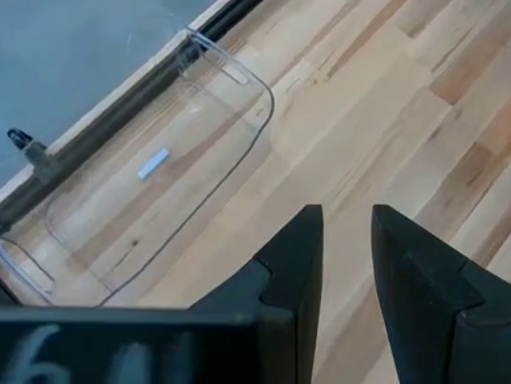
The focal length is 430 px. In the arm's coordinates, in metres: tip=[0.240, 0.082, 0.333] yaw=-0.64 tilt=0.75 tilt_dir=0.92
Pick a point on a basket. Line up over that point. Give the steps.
Basket: at (153, 174)
Where the gripper would land: (321, 303)
Offset right in the picture ≈ -0.186 m
Offset up in the picture ≈ 0.134 m
Picture right, in the arm's axes = (cos(yaw), sin(yaw)) = (cos(-0.64), sin(-0.64)) = (0.802, -0.597)
Picture up, in the arm's axes = (-sin(yaw), cos(yaw)) = (0.597, 0.802)
Move = offset right × picture right + offset up × picture up = -0.186 × (0.802, -0.597) + 0.134 × (0.597, 0.802) = (-0.069, 0.219) m
Target = tip + move = (0.240, 0.082) + (-0.069, 0.219) = (0.171, 0.301) m
Length of the move = √((-0.069)² + 0.219²) = 0.230 m
Lined up to begin with (within 0.02 m)? 0.230 ≥ 0.02, so no
